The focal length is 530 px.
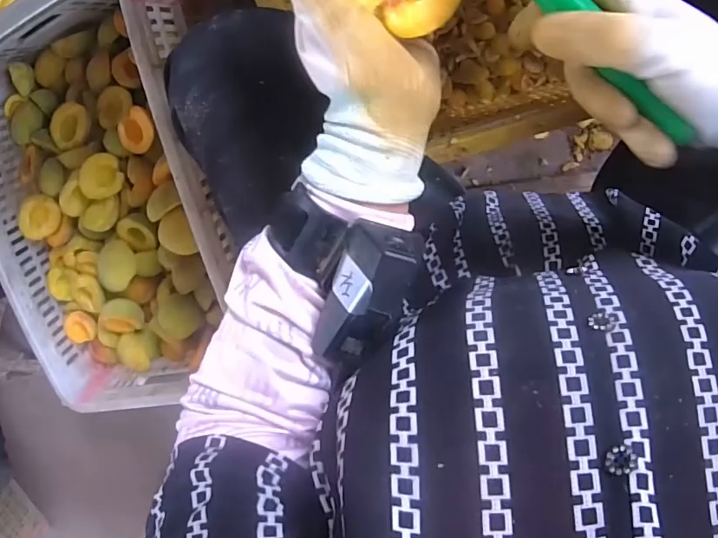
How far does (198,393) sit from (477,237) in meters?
0.586

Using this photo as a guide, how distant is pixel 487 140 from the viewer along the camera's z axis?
470 mm

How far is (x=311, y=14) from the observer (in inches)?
9.16

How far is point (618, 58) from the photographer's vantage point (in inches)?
7.38

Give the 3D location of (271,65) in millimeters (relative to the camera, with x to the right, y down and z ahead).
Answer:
(-59, -135, 330)

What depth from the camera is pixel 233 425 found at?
0.258 meters

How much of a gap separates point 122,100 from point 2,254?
0.277 metres

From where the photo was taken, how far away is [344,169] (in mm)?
253

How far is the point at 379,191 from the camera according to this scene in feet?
0.856

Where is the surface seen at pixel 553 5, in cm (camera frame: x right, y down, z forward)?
(8.7, -12.3, 21.1)

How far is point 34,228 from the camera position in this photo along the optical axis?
0.655m

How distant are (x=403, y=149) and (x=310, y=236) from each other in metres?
0.063

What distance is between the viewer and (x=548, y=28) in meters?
0.202

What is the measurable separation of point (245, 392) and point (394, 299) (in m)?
0.093

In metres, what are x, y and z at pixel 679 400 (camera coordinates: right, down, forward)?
(0.122, 0.049, 0.171)

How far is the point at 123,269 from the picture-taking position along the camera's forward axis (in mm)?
638

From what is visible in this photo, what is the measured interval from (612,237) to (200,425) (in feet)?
0.890

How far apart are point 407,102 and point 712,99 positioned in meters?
0.143
